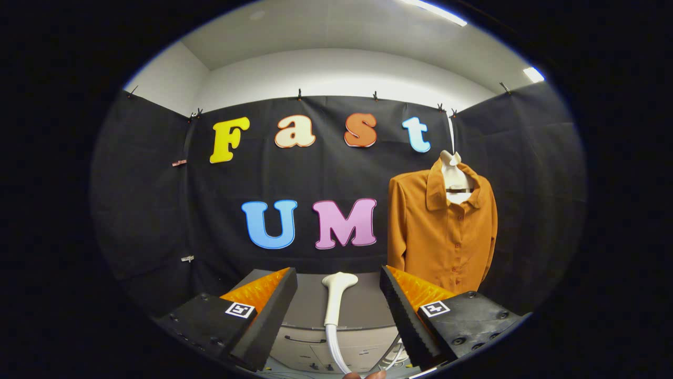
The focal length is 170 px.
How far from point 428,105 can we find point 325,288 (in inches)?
60.85

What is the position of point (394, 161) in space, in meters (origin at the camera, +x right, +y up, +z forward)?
(0.337, 0.250, 1.011)

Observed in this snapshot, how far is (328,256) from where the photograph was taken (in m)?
0.952

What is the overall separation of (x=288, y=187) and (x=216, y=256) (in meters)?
0.688

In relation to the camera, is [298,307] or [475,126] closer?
[298,307]

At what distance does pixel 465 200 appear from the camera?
435mm

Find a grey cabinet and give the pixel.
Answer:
(336, 337)

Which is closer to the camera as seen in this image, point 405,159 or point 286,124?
point 286,124

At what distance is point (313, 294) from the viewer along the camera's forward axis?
0.451 meters

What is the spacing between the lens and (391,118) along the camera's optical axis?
101.0 cm

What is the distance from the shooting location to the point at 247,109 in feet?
2.725

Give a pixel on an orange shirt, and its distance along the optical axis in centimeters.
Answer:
(444, 231), 42.5 centimeters

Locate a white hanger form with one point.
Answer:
(453, 176)

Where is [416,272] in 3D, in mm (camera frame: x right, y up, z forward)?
(215, -247, 408)

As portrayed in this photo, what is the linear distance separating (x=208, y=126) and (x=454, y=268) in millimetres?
1484

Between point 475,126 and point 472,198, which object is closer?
point 472,198

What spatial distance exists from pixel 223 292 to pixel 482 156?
6.837ft

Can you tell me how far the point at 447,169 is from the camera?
18.32 inches

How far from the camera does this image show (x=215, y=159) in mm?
797

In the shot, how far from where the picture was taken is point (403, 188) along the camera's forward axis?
0.450 metres
